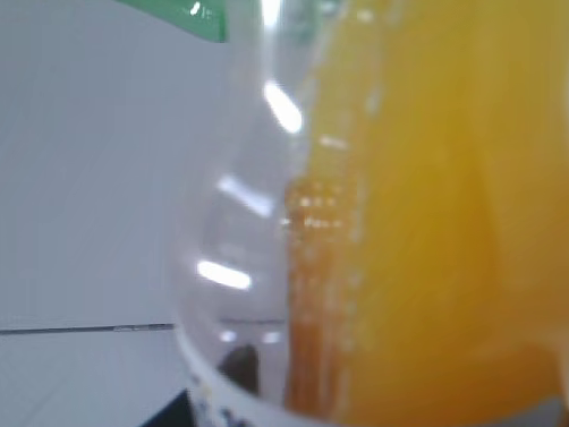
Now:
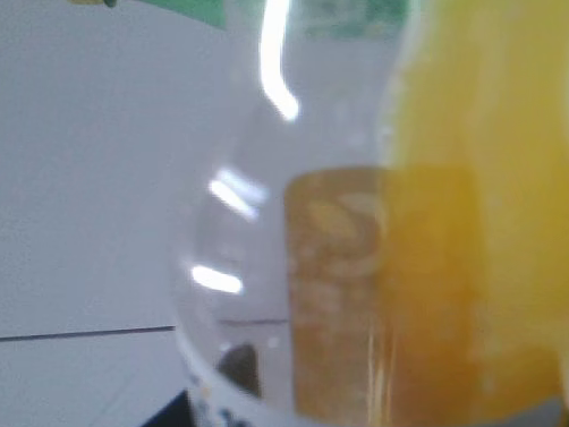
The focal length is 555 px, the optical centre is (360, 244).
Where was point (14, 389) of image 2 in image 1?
out of view
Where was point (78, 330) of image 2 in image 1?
[10, 324]
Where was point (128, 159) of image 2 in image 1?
[72, 147]
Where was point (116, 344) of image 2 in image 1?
[50, 340]
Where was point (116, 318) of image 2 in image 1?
[51, 313]
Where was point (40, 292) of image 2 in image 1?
out of view
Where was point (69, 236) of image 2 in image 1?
[4, 224]
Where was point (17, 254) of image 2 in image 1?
out of view
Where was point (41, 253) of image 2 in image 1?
out of view
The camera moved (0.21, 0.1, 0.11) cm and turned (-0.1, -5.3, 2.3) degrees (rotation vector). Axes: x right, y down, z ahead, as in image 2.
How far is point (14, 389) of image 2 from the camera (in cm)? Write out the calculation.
Same point in image 1: out of view, so can't triangulate
Depth ~ 41.5 cm
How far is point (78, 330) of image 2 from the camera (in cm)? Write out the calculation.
Same point in image 1: (10, 324)
Lens distortion: small
With the camera's turn undone = (10, 324) rotated by (0.1, 5.3, -2.3) degrees = (81, 331)
Parallax in x = 81 - 78 = 3 px, too small to triangulate
Depth ~ 41.5 cm
